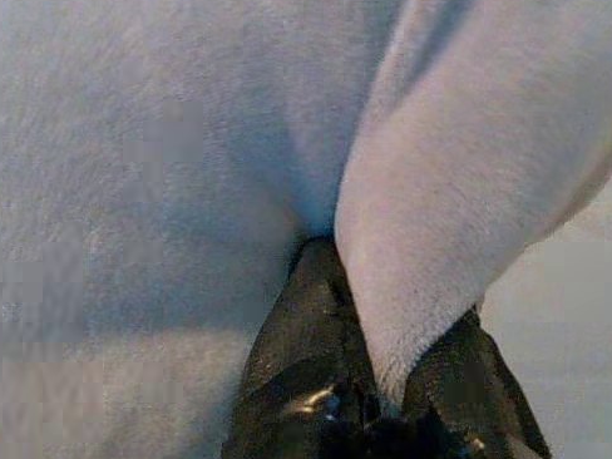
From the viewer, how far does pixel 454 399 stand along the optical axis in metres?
0.06

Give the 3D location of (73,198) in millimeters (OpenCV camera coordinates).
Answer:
(-33, -4, 75)

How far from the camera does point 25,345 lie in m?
0.07

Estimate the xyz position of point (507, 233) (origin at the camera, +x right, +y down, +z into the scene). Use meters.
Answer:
(0.026, 0.001, 0.066)

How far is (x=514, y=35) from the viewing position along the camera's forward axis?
69mm

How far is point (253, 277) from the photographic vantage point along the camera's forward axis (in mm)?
85

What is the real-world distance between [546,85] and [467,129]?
0.037ft

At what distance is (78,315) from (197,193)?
0.079 ft

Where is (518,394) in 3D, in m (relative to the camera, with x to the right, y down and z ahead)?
(0.026, 0.020, 0.063)

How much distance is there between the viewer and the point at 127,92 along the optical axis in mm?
78

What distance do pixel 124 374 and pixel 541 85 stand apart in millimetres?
69

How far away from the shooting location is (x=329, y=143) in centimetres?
8.2

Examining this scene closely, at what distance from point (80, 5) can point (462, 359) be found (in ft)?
0.25

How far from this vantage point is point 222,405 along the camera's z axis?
0.249ft

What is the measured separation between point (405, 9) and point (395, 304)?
0.04 m

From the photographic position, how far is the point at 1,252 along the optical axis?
0.233ft

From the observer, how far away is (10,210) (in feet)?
0.24

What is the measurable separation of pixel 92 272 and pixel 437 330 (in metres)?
0.05
